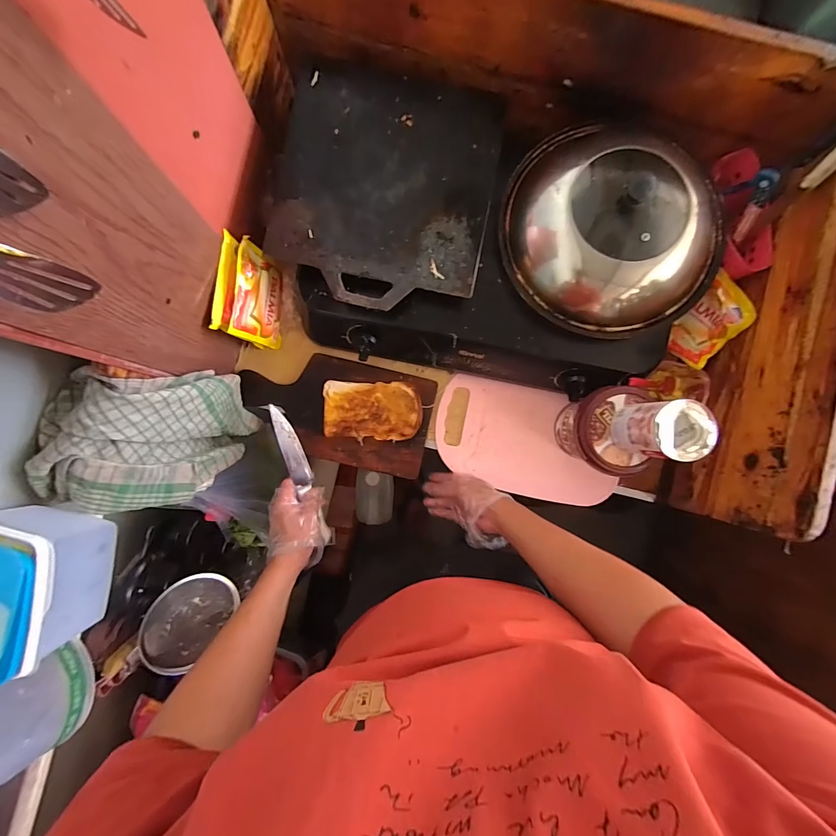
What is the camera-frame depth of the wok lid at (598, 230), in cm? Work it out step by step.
Opposite edges: (500, 230), (721, 230)
Real size across the view ≈ 31.7 cm
Apparent size = 721 - 500 = 221 px
Focal length ≈ 370 px
Depth = focal length × real size / apparent size = 370 × 31.7 / 221 = 53.1 cm
